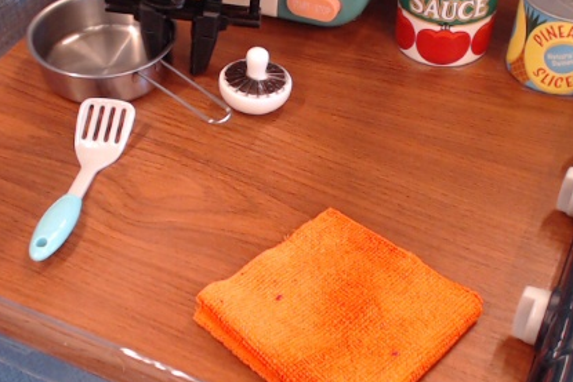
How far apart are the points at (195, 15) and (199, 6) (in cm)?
0.7
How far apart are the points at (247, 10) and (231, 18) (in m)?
0.012
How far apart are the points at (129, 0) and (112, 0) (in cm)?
1.1
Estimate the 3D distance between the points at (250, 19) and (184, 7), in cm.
4.3
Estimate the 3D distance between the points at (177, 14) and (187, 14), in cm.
0.6
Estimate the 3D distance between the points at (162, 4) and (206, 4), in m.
0.028
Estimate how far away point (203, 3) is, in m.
0.540
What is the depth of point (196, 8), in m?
0.534
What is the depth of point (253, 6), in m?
0.533
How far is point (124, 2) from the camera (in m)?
0.534
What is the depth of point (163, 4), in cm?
53.4
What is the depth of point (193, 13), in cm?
53.7
